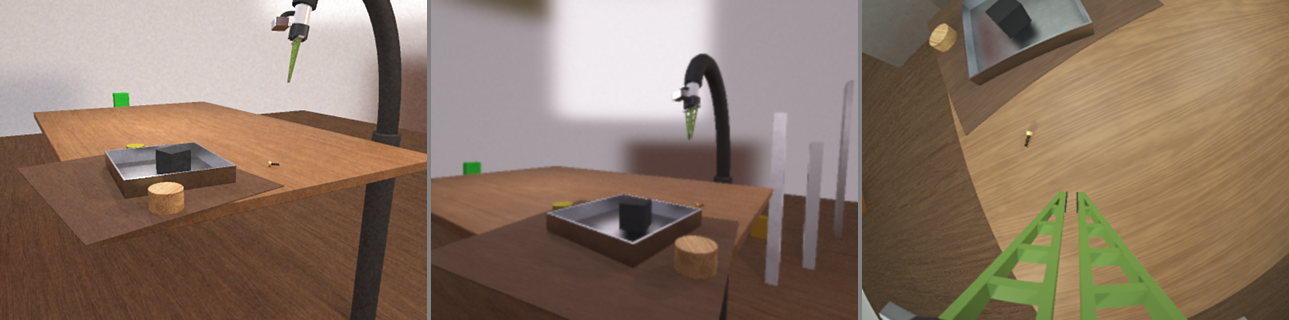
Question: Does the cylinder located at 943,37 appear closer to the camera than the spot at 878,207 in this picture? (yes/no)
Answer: Yes.

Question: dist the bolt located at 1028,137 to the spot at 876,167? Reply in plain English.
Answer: Roughly 221.7cm.

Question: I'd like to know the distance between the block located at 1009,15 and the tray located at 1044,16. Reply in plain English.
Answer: Somewhere around 7.8cm.

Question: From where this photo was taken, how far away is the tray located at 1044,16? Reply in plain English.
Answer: About 34.6cm from the camera.

